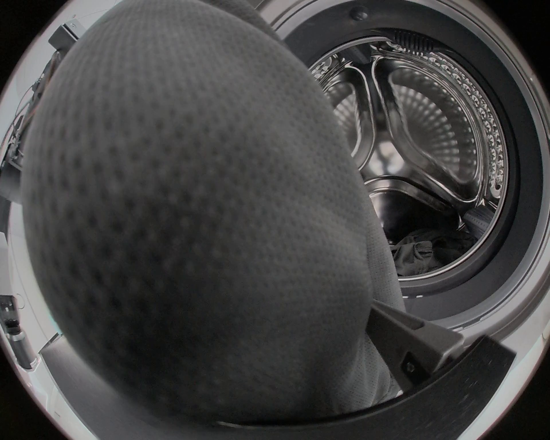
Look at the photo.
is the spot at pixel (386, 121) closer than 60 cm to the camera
Yes.
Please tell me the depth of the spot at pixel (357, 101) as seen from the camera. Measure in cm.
26.2 cm.
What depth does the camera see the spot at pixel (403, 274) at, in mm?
165 mm or so.
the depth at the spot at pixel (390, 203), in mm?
Somewhere near 304 mm.
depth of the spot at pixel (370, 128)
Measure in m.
Approximately 0.261 m.
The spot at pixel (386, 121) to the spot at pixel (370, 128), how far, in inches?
Somewhere around 1.6 in.
